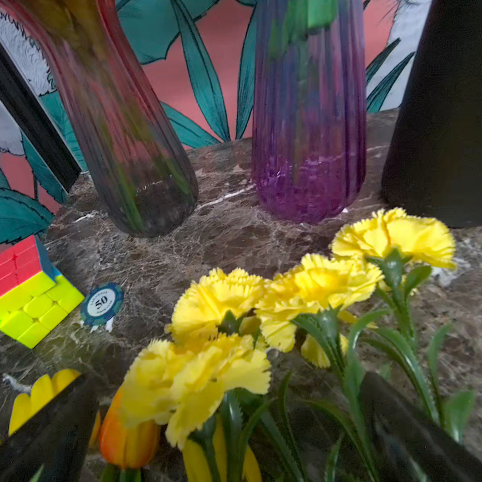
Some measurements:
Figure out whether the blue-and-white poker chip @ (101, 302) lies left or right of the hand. From what I can see, left.
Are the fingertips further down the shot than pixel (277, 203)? Yes.
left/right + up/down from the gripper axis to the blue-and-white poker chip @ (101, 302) Move 11.1 cm left and 7.4 cm down.
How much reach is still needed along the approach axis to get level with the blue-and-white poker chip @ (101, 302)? Looks like 12.9 cm.
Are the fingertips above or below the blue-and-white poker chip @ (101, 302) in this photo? In the photo, the fingertips are below the blue-and-white poker chip @ (101, 302).
